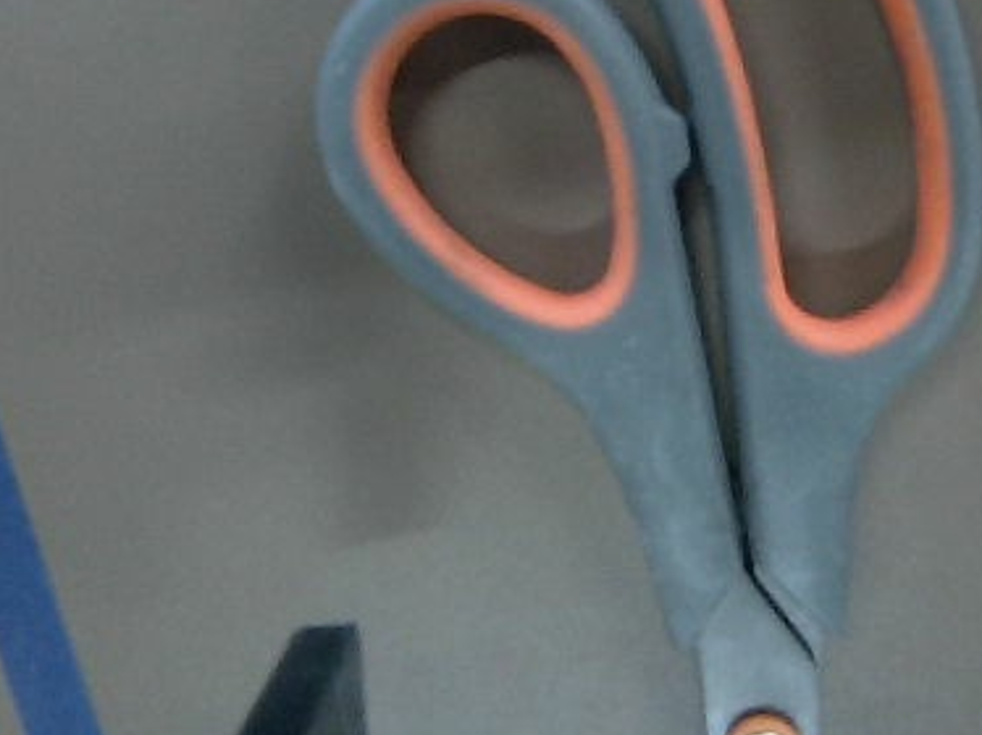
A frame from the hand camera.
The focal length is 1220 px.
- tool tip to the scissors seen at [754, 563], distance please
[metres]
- Approximately 0.014 metres.
